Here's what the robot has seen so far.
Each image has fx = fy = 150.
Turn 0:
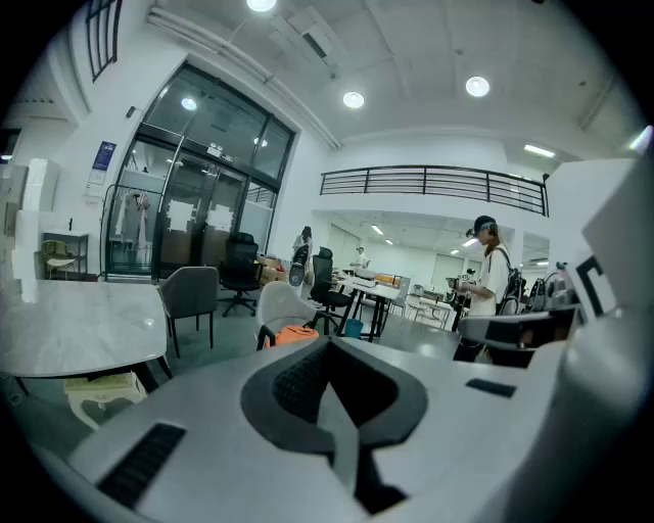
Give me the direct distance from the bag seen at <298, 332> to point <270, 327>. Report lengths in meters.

0.23 metres

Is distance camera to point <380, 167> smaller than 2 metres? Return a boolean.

false

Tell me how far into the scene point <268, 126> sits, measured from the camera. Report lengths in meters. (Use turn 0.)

3.22 metres

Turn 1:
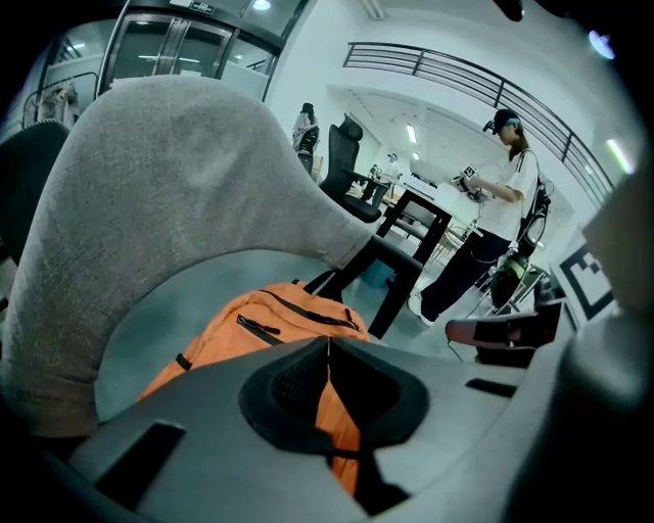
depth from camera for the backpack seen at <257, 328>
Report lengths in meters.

0.20 metres

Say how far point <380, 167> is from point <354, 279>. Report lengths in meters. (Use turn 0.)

3.48 metres

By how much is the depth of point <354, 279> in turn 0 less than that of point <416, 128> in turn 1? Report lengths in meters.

0.95 metres

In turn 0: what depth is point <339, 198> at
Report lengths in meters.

4.26 metres

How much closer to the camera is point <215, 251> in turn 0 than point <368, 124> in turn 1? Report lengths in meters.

0.95 metres

